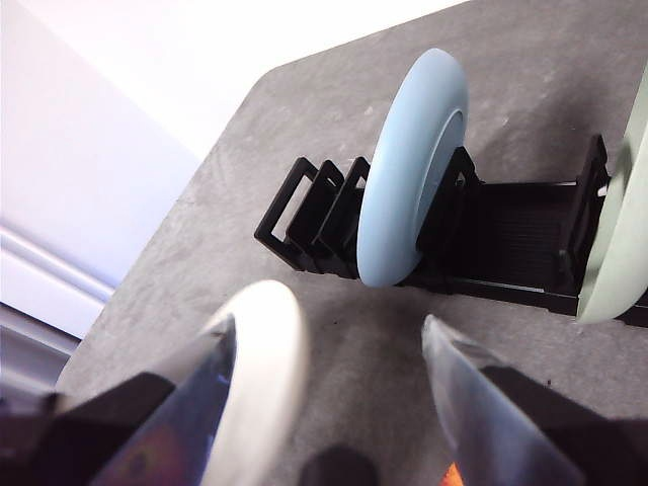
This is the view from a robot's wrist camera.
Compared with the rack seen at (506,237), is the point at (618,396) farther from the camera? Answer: No.
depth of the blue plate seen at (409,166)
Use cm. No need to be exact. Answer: About 30cm from the camera.
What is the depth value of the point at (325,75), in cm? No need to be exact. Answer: Somewhere near 83cm.
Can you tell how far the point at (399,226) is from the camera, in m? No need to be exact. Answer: 0.32m from the camera.
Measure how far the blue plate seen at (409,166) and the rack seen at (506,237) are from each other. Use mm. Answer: About 158mm.
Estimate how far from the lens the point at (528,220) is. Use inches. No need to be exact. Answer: Its depth is about 16in.
